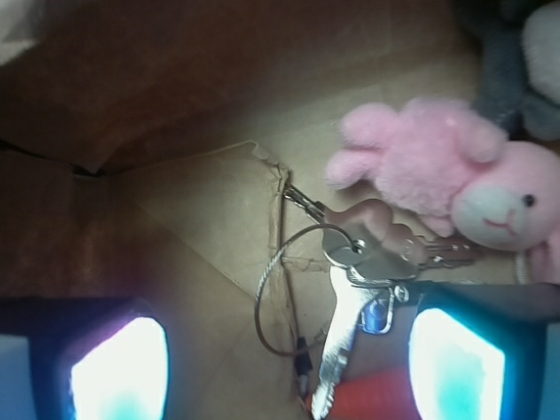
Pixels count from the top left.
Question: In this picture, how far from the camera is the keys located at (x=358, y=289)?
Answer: about 13 centimeters

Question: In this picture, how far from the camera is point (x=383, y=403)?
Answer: about 11 centimeters

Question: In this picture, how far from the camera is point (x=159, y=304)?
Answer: about 15 centimeters

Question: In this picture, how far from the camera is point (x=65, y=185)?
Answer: about 14 centimeters

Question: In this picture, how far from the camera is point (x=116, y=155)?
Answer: about 15 centimeters

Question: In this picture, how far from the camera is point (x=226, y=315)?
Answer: about 14 centimeters

